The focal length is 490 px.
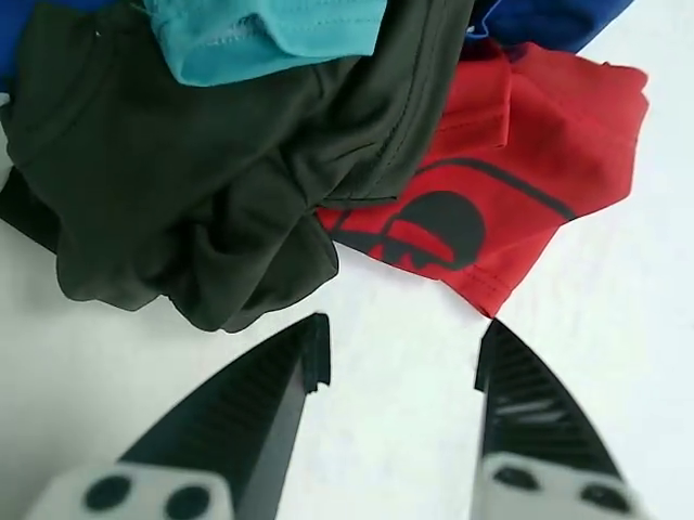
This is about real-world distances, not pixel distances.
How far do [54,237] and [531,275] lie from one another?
0.707 ft

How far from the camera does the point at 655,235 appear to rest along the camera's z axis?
252mm

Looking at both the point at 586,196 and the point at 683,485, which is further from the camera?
the point at 683,485

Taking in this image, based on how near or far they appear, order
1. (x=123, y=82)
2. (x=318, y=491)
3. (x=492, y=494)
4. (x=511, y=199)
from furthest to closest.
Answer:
(x=318, y=491), (x=511, y=199), (x=123, y=82), (x=492, y=494)

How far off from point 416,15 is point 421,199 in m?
0.07

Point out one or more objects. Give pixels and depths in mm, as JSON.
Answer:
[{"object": "red shirt", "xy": [510, 174], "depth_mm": 186}, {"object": "dark shirt", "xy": [196, 195], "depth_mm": 162}]

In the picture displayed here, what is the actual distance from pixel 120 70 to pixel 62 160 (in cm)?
3.4

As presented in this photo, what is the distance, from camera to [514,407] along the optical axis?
0.313 feet

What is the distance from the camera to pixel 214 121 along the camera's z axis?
0.520 feet

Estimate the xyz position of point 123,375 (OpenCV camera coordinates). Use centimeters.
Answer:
(-9.6, 5.3, 21.7)

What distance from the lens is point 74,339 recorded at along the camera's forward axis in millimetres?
215

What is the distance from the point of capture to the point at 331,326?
228mm

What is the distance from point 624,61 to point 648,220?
0.273 ft

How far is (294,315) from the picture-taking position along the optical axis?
0.745 feet

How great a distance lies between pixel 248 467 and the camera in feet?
0.27

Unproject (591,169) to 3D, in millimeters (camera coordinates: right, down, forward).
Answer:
(88, -30, 174)

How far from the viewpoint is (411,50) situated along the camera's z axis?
0.17 metres
